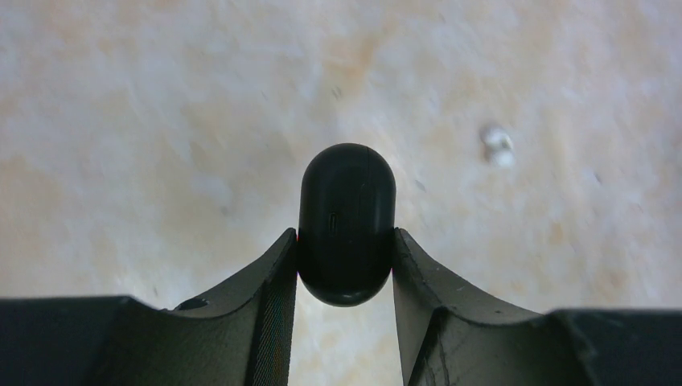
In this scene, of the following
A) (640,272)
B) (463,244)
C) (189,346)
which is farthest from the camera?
(640,272)

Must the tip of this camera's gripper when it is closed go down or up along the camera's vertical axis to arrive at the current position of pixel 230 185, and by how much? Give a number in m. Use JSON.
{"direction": "up", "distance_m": 0.024}

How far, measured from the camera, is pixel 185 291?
8.37 inches

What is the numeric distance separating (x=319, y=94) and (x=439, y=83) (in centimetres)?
8.3

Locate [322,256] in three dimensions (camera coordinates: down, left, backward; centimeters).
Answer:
(2.4, 0.9, -13.3)

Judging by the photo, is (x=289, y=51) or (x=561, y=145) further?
(x=561, y=145)

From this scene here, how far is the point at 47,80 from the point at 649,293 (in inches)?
18.70

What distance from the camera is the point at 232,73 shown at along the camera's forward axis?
203mm

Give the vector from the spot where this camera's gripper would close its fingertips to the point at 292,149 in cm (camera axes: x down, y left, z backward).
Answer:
(-4.7, 3.4, -6.8)

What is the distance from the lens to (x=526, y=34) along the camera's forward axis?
24.6 cm

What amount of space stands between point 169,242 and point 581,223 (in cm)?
30.7

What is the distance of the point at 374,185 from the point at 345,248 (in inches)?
1.07

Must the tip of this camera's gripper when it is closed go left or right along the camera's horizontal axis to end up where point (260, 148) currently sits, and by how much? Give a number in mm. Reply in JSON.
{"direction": "left", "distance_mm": 52}

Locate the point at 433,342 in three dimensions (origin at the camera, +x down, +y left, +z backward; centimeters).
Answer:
(3.4, -2.0, -7.8)

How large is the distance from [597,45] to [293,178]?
250 mm

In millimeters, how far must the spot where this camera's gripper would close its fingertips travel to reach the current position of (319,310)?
107

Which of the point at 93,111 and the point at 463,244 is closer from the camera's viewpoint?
the point at 93,111

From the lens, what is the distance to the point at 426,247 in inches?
9.80

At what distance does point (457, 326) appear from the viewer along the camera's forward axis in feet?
0.203

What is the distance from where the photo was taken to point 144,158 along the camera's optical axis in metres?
0.197

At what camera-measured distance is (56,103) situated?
0.602 feet

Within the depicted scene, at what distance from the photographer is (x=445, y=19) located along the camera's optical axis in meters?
0.230

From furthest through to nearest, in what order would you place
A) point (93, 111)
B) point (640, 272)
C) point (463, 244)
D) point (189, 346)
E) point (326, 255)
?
point (640, 272), point (463, 244), point (93, 111), point (326, 255), point (189, 346)

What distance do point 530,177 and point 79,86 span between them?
29.7cm

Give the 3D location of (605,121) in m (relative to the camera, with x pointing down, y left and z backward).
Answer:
(-0.057, -0.206, -0.273)

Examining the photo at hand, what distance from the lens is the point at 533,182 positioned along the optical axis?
26.4 cm

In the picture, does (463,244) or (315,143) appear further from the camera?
(463,244)
